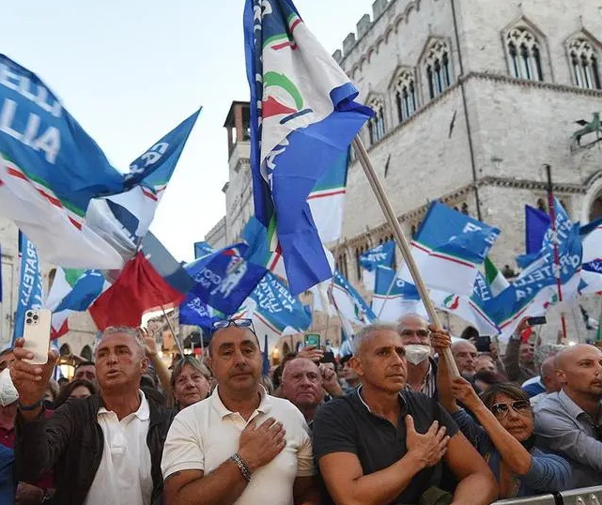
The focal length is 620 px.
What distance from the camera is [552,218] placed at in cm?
1217

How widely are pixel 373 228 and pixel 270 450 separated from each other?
1120 inches

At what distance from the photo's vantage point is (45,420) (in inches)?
117

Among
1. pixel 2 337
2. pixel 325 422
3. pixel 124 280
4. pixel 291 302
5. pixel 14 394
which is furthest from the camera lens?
pixel 2 337

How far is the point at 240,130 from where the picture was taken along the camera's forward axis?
52.5 meters

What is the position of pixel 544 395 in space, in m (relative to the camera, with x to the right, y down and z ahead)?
(1.69, 0.99, 4.34)

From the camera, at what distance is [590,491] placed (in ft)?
9.86

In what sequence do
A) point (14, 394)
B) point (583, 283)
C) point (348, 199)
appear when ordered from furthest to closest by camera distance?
point (348, 199) → point (583, 283) → point (14, 394)

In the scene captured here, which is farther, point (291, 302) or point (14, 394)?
point (291, 302)

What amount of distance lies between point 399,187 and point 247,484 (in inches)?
1080

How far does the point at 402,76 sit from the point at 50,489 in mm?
29057

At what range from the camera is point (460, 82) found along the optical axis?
83.4 feet

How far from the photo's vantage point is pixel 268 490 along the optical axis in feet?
9.59

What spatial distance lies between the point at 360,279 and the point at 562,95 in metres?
13.0

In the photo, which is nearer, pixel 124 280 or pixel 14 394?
pixel 14 394

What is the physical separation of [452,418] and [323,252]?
1.70 metres

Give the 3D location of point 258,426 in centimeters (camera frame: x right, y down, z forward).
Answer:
(-20, 81, 293)

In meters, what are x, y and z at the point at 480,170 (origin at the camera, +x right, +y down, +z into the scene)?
(7.07, -3.24, 24.30)

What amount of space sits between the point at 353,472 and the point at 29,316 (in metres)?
1.57

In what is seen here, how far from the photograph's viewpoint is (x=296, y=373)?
5238mm

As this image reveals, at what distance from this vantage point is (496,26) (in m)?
26.0

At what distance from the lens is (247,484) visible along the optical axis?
287cm

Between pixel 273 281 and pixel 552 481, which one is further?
pixel 273 281
